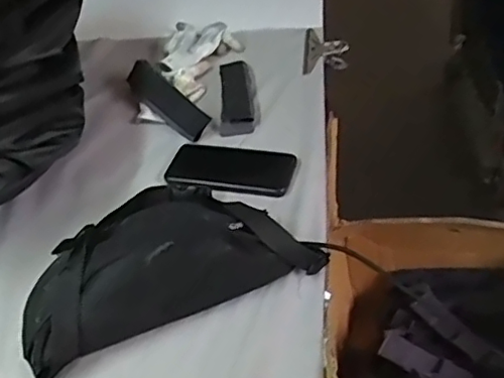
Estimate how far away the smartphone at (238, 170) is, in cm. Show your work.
Edges: (171, 161), (293, 175)
Real span parallel to the image plane ≈ 15.7 cm
Apparent span = √((293 - 171)² + (175 - 161)²) = 123 px
Focal length ≈ 590 px
Distance from the camera = focal length × real span / apparent span = 590 × 15.7 / 123 = 75.3 cm
